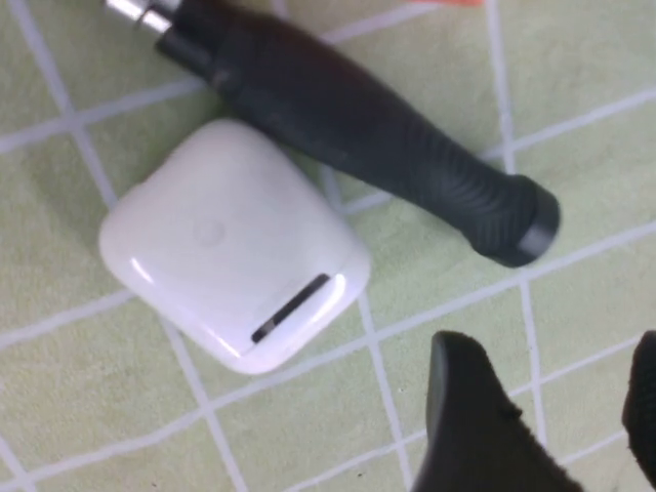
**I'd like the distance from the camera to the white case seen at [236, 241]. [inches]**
5.1 inches

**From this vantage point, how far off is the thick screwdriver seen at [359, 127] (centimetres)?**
13.4 centimetres

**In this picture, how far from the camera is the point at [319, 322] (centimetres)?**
14.2 centimetres

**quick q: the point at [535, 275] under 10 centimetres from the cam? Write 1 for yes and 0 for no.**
0

